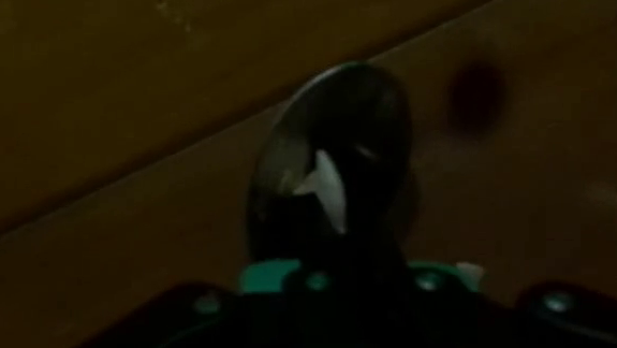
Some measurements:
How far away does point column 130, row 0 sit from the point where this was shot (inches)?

Around 6.6 in.

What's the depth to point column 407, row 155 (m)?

Around 0.195 m.

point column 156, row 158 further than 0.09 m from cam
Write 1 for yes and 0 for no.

1

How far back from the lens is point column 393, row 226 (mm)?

Around 198 mm.

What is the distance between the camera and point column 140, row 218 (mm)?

Around 172 mm.

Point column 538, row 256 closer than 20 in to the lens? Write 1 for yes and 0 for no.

1

